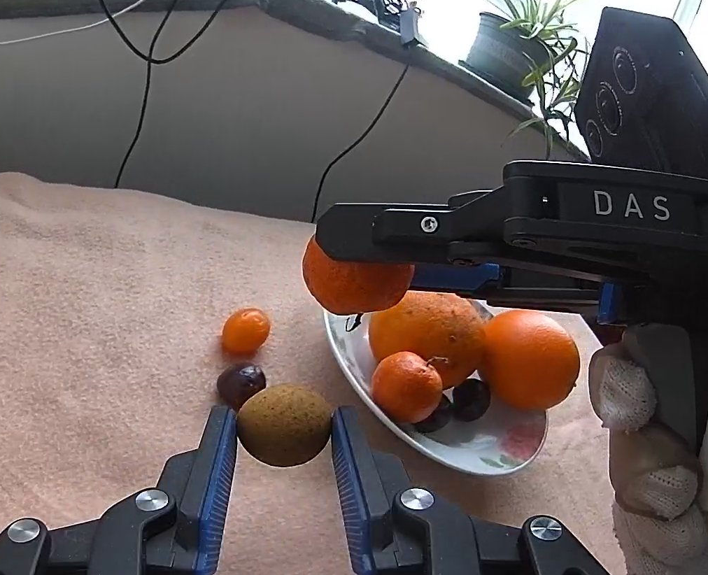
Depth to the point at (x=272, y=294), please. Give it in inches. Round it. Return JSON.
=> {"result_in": 11}
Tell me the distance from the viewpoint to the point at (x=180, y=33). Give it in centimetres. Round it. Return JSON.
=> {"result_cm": 34}
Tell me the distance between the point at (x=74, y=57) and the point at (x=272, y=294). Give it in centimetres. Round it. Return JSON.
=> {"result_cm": 31}
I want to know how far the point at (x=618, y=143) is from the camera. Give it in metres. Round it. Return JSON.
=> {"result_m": 0.14}
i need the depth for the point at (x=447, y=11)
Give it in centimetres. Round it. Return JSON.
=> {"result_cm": 115}
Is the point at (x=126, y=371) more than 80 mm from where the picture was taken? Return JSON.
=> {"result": true}
